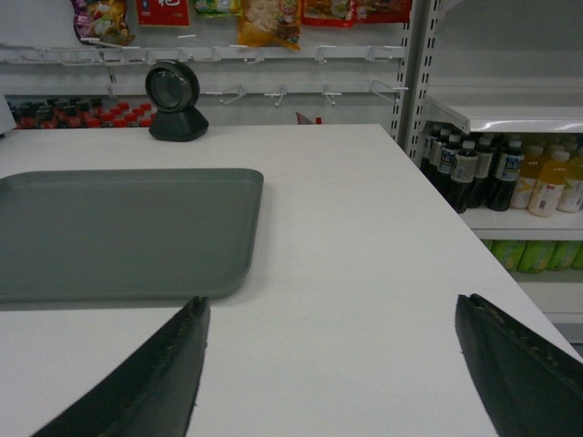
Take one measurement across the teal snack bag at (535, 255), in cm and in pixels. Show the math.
True size: about 9.5 cm
Endpoints: (524, 251), (549, 261)
Size in the image = sqrt((549 - 524)^2 + (261 - 251)^2) = 27 px
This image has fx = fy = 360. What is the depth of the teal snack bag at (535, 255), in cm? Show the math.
Depth = focal length * true size / size in the image = 360 * 9.5 / 27 = 126.7 cm
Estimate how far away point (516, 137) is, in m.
1.022
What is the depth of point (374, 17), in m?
1.021
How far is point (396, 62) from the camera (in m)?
1.124
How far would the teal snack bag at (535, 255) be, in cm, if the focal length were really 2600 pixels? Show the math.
Depth = focal length * true size / size in the image = 2600 * 9.5 / 27 = 914.8 cm
